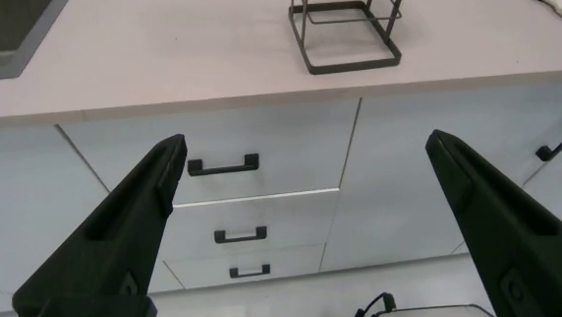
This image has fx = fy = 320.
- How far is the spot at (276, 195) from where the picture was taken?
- 55.7 cm
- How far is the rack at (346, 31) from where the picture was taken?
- 44.3 cm
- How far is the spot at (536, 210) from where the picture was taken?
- 8.3 cm
